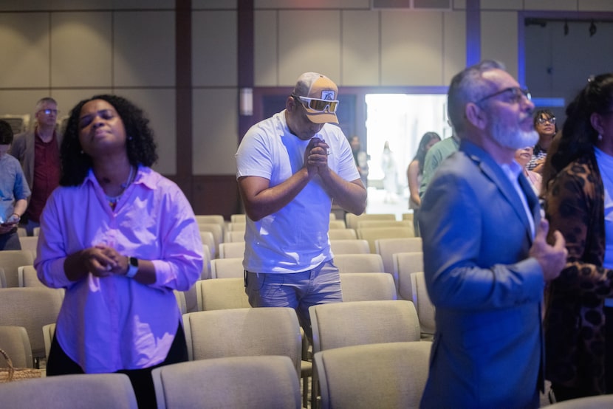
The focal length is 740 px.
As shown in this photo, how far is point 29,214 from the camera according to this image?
22.7ft

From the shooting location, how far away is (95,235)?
2457mm

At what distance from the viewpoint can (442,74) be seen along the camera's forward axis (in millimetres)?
12180

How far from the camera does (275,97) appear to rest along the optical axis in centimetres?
1223

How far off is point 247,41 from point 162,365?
1021 cm

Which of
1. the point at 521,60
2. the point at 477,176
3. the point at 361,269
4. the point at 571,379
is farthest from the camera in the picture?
the point at 521,60

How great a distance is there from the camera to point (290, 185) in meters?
3.21

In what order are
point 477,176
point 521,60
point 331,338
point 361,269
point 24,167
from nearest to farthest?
point 477,176 < point 331,338 < point 361,269 < point 24,167 < point 521,60

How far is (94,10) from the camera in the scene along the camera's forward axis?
40.2ft

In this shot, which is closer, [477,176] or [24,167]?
[477,176]

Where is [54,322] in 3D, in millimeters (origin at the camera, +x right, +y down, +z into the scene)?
(-1306, 614, 3844)

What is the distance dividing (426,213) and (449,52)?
35.1 ft

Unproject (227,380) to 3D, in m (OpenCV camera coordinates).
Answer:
(-0.26, 0.59, 2.47)

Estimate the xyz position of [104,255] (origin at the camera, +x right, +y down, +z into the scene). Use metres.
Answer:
(-0.64, 0.16, 2.33)

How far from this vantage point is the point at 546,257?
1901mm

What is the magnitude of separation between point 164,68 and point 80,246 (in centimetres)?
1025

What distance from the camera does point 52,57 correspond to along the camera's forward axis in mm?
12336

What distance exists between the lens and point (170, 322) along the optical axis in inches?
101

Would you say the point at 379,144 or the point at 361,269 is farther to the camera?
the point at 379,144

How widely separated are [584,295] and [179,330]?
1.36 metres

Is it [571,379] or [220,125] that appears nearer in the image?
[571,379]

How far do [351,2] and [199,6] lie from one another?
2503 mm

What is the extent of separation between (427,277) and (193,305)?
3.18 metres
